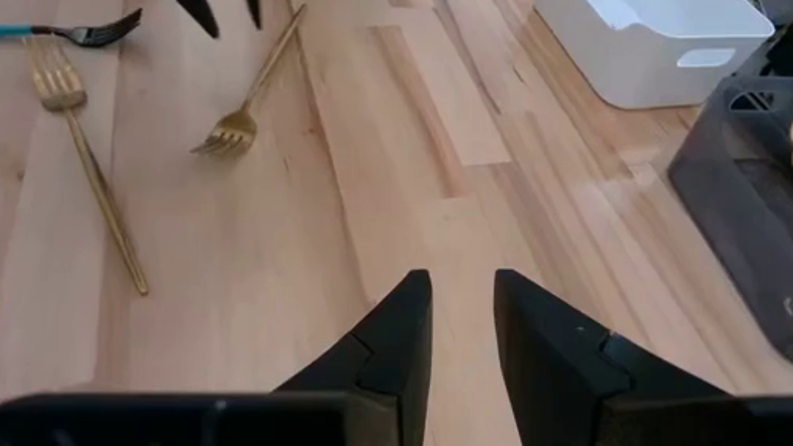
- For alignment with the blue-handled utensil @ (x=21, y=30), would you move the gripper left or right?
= left
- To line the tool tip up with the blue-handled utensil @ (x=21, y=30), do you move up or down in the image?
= up
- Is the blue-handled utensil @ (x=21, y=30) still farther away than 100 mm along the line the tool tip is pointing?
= Yep.
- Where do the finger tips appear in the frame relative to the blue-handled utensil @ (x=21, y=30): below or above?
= Below.
